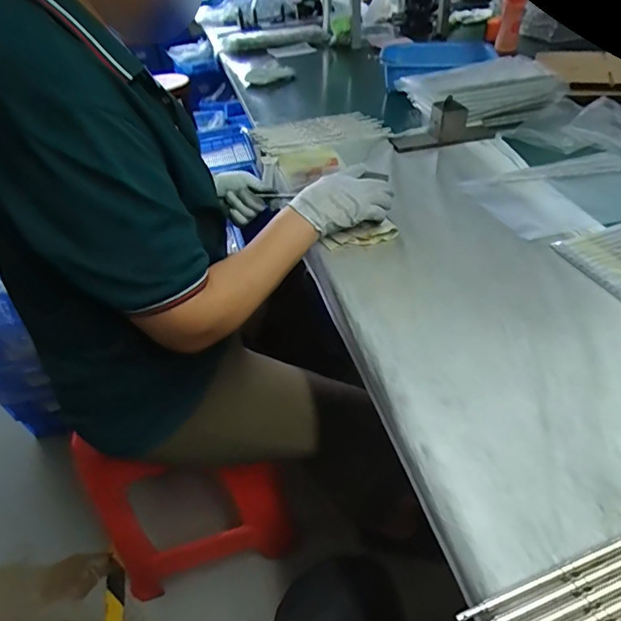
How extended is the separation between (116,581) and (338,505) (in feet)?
1.90

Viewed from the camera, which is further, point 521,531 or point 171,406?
point 171,406

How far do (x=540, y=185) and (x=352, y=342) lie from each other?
19.22 inches

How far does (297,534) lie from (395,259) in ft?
2.37

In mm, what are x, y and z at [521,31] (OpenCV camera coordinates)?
(686, -907, 1475)

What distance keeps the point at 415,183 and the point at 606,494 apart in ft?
1.84

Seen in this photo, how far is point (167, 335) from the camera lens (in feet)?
1.71

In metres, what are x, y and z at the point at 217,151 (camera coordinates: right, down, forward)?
(-0.392, -0.667, 1.905)

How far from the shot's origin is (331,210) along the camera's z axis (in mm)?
627

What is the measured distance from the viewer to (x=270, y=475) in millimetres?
973

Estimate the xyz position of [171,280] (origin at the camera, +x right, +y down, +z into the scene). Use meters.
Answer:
(-0.150, -0.033, 0.490)

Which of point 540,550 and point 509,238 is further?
point 509,238

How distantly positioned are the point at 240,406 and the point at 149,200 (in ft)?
1.13

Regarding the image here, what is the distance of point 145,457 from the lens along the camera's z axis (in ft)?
2.19

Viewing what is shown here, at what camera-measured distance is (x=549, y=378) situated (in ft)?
1.51

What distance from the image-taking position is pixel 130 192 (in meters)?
0.44

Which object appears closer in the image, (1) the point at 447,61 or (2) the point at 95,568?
(2) the point at 95,568

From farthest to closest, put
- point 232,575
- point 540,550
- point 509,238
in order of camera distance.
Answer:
point 232,575 > point 509,238 > point 540,550

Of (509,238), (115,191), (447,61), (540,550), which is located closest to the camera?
(540,550)

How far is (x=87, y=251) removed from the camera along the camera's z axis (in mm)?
480

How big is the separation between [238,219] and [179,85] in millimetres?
1939

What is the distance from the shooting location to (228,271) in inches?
21.33

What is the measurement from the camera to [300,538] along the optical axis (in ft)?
3.38
